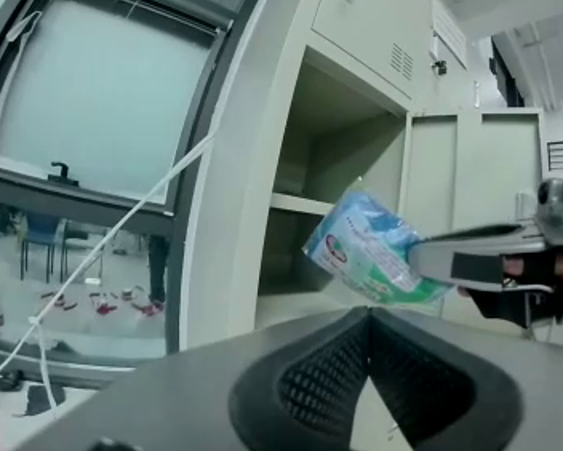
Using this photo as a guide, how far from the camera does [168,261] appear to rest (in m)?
0.91

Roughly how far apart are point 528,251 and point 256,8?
4.190 ft

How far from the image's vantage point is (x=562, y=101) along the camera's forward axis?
280.5cm

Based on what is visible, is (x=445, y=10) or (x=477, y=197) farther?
(x=445, y=10)

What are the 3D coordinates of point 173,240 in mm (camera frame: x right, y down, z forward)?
(-387, 58, 903)

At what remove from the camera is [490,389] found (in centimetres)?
4.0

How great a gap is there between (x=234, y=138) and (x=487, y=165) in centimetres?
43.7

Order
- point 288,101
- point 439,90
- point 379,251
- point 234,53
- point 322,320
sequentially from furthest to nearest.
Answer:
point 234,53 → point 439,90 → point 288,101 → point 379,251 → point 322,320

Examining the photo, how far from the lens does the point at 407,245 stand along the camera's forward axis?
18.1 cm

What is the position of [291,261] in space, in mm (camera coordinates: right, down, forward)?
(31, 113, 782)

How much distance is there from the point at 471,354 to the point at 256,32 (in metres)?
0.69

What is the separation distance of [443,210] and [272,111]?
12.50 inches

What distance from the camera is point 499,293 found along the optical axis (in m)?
0.13

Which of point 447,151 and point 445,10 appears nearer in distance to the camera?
point 447,151

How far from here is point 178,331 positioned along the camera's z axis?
3.070 feet

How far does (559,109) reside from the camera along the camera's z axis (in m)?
2.91

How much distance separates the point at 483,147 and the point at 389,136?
0.670ft

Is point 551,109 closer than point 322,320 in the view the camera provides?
No

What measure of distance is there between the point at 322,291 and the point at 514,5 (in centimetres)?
201.4

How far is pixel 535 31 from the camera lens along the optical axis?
1818 millimetres

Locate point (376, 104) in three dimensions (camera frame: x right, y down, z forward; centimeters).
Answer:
(17.5, -23.8, 40.7)

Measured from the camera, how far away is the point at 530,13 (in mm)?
614

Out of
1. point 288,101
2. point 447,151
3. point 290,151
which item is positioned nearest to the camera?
point 288,101
